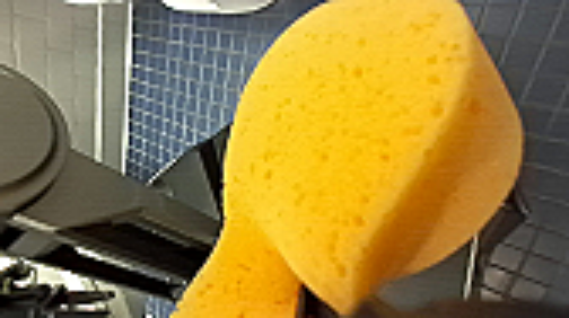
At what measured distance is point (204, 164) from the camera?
23.37 inches

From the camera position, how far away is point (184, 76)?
0.950 m

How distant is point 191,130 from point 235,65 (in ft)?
0.903

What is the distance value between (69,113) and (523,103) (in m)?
1.242

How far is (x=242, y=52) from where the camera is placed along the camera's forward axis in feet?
2.677

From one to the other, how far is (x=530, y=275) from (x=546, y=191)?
0.555ft

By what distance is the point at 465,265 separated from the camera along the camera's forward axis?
0.342 meters

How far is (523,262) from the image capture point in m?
0.564

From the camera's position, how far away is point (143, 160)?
3.745 feet

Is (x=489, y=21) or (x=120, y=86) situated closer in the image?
(x=489, y=21)

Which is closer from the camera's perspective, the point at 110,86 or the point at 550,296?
the point at 550,296

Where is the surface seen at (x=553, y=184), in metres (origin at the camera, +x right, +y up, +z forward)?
(0.496, -0.041, 0.524)

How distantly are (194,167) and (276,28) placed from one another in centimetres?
41.5

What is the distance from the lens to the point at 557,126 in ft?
1.667

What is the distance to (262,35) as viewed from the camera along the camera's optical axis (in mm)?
775

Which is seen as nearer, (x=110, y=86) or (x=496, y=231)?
(x=496, y=231)

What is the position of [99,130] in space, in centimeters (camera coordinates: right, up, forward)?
(-65.6, 11.7, 109.6)

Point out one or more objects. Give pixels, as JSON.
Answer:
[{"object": "orange-yellow sponge", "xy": [364, 147]}]
